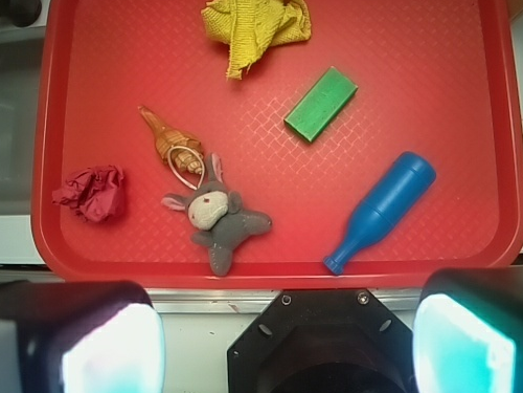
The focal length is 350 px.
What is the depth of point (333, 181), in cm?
29.3
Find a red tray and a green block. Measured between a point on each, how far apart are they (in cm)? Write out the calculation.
Red tray: pixel (482, 110), depth ~ 29.6 cm
Green block: pixel (322, 105), depth ~ 28.7 cm
Gap in the image plane ~ 14.3 cm
Depth gap = 29.6 - 28.7 = 0.9 cm
Total distance = sqrt(gap in the image plane**2 + depth gap**2) = sqrt(14.3**2 + 0.9**2) = 14.3 cm
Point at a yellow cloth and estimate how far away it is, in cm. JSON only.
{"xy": [253, 16], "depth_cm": 27.6}
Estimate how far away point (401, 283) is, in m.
0.27
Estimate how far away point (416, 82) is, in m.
0.30
